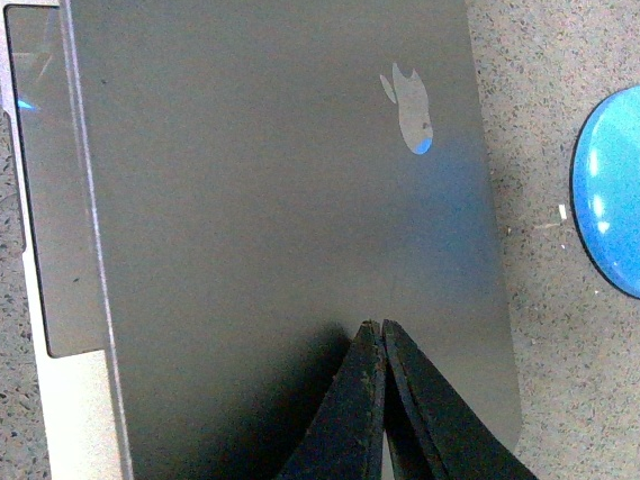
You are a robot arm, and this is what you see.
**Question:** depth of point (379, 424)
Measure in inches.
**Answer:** 3

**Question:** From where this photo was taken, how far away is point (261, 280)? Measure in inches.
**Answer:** 4

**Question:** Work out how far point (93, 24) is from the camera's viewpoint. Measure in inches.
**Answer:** 3

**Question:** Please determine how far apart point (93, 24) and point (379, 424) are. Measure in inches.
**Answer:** 3

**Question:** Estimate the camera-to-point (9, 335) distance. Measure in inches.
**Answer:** 7

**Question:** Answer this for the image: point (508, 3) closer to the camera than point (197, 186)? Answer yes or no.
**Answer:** No

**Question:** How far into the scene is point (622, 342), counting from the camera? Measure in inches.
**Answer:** 11

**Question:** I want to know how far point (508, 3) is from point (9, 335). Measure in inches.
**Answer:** 12

